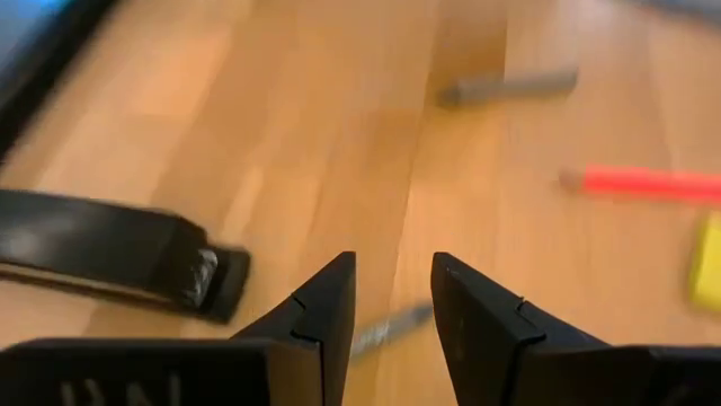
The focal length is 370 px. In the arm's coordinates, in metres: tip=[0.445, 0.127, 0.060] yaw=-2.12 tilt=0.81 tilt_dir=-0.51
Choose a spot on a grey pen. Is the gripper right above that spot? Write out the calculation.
Grey pen: at (409, 319)
Spot straight below the gripper: (392, 311)
Gap right in the picture ~ 0.008 m
Gap up in the picture ~ -0.004 m
Picture right, in the arm's axes = (cos(yaw), sin(yaw)) = (cos(-2.12), sin(-2.12)) = (-0.522, -0.853)
Picture up, in the arm's axes = (-sin(yaw), cos(yaw)) = (0.853, -0.522)
Move = gap right * picture right + gap up * picture up = 0.008 * (-0.522, -0.853) + (-0.004) * (0.853, -0.522) = (-0.008, -0.005) m
Target = tip + move = (0.445, 0.127) + (-0.008, -0.005) = (0.437, 0.122) m
Distance to move = sqrt((-0.008)**2 + (-0.005)**2) = 0.009 m
Lined up (within 0.02 m)? 0.009 < 0.02, so yes
